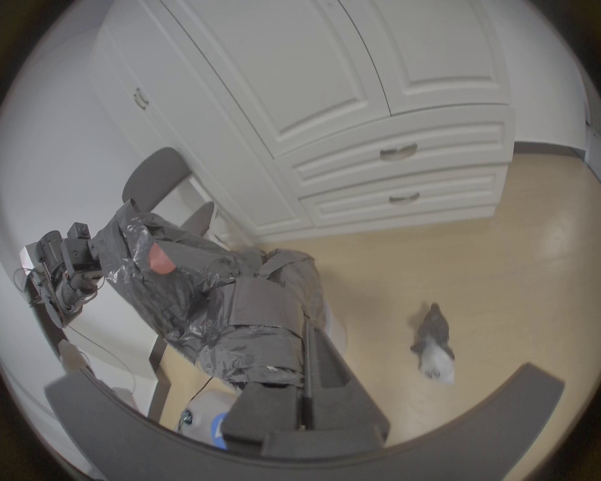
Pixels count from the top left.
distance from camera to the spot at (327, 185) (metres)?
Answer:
Close to 0.558 m.
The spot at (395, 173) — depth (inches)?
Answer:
That's 17.2 in.
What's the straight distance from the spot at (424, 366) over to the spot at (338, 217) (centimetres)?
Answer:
It's about 59.5 cm.
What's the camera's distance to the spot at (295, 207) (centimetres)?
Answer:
69.8 cm or so.
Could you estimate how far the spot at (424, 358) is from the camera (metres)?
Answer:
The depth is 0.292 m.
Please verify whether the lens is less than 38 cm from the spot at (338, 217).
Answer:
No.
